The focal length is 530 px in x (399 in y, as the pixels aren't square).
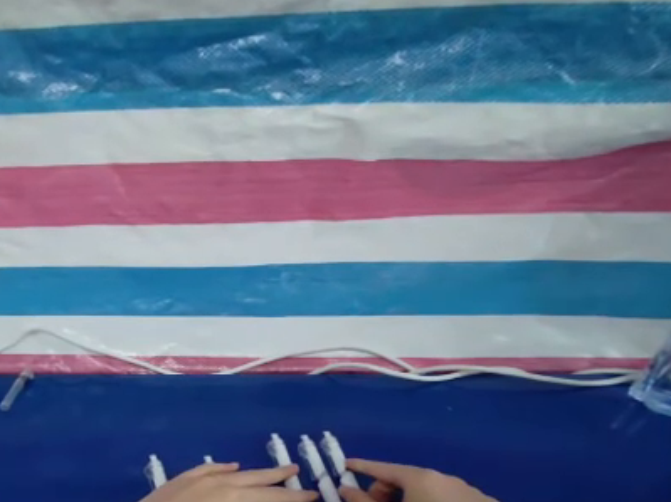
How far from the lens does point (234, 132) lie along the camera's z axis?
488 mm

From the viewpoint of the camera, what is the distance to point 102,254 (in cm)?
50.2

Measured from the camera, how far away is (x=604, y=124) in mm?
519

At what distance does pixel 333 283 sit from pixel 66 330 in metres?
0.294

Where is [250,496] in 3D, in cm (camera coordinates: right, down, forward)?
(-4.5, 20.3, 30.4)

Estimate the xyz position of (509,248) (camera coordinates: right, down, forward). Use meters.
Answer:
(0.151, 0.004, 0.583)

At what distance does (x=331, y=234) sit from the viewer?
21.58 inches

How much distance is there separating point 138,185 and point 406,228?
0.257 metres

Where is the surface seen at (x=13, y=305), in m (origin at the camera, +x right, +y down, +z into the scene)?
(-0.342, 0.067, 0.513)

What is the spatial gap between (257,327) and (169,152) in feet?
0.818

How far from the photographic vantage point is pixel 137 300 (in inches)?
21.24

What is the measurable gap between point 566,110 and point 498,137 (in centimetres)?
4.5

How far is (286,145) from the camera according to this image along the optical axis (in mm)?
499

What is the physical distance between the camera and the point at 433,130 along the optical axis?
1.647 ft

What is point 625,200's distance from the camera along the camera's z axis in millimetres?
583

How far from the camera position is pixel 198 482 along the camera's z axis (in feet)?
0.975

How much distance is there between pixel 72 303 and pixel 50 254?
0.265 ft

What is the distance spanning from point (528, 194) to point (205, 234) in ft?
0.930
